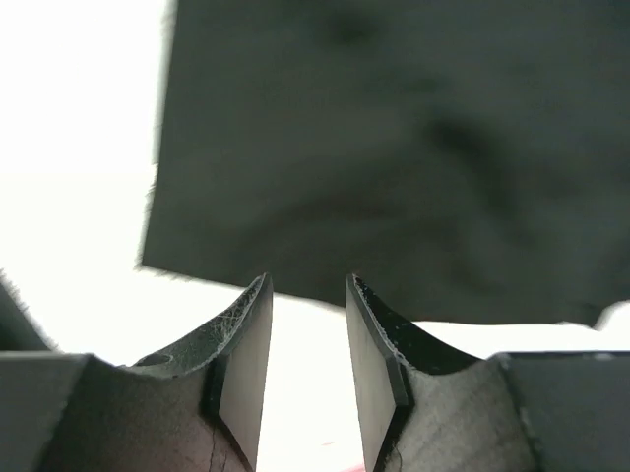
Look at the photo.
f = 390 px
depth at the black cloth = 18.4 cm
